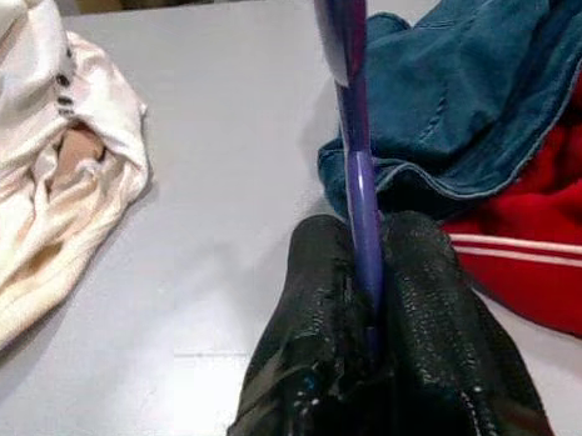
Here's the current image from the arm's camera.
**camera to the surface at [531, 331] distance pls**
20.9 cm

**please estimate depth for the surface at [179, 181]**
35.8 cm

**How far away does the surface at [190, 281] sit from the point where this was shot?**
27.4 cm

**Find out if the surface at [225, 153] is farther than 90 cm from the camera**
no

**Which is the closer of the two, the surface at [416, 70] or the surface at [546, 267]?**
the surface at [546, 267]

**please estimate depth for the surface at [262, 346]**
6.5 cm

